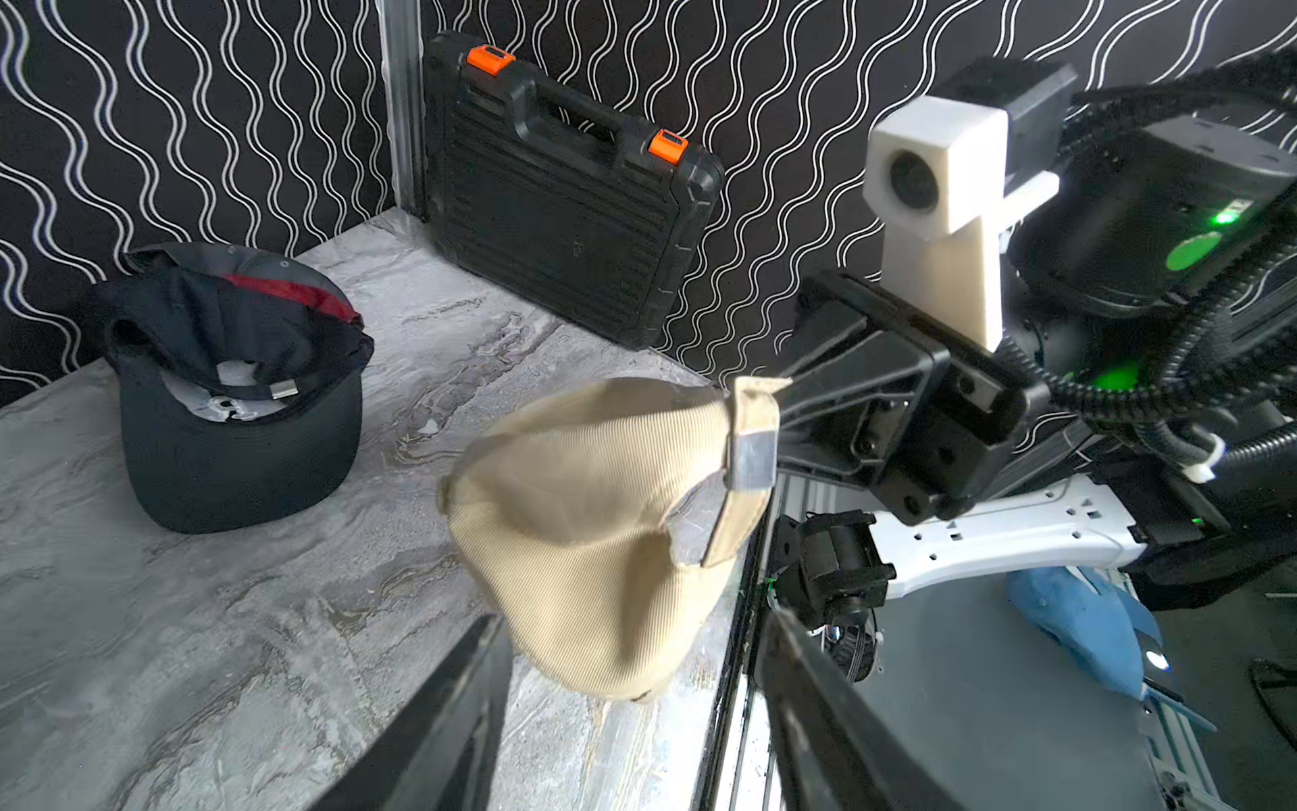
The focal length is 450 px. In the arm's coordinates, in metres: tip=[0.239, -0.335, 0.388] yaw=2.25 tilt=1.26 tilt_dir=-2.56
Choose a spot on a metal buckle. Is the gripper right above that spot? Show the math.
Metal buckle: pixel (750, 460)
Spot straight below the gripper: (501, 797)
Offset right in the image ≈ 0.045 m
Offset up in the image ≈ 0.062 m
Image right, in the arm's axes = (cos(yaw), sin(yaw)) = (cos(2.25), sin(2.25)) = (-0.628, 0.778)
Image up, in the arm's axes = (-sin(yaw), cos(yaw)) = (-0.778, -0.628)
Move = offset right * image right + offset up * image up = 0.045 * (-0.628, 0.778) + 0.062 * (-0.778, -0.628) = (-0.076, -0.004) m
Target = tip + move = (0.239, -0.335) + (-0.076, -0.004) = (0.163, -0.339) m
Distance to move = sqrt((-0.076)^2 + (-0.004)^2) = 0.076 m
Lined up (within 0.02 m)? 0.076 >= 0.02, so no
